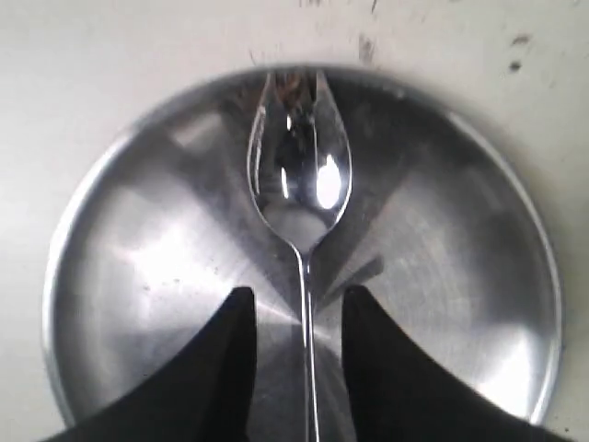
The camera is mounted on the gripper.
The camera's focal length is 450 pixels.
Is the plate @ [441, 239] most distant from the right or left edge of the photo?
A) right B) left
B
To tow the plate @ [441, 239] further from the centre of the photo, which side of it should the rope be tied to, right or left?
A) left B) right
B
